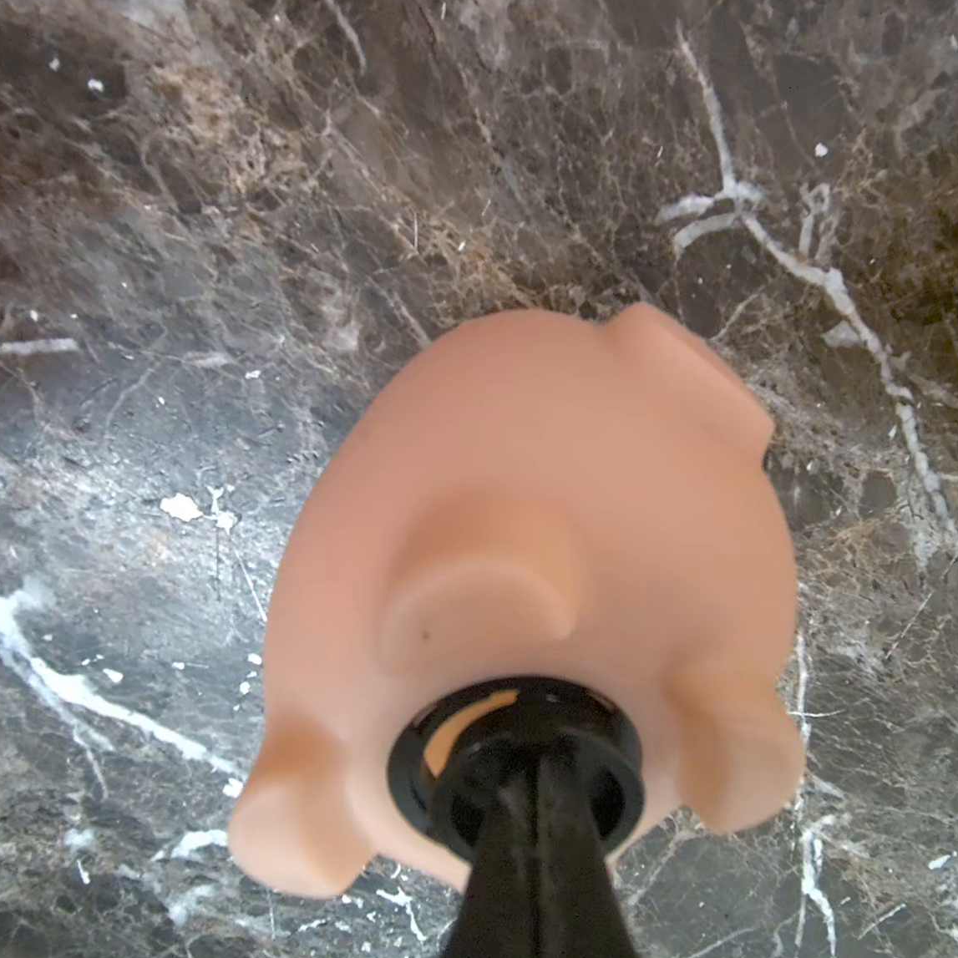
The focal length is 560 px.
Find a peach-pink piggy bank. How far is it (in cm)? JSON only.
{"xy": [542, 524], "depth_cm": 7.9}
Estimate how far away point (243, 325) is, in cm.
16.0
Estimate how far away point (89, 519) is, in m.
0.165
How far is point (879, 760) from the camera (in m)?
0.242
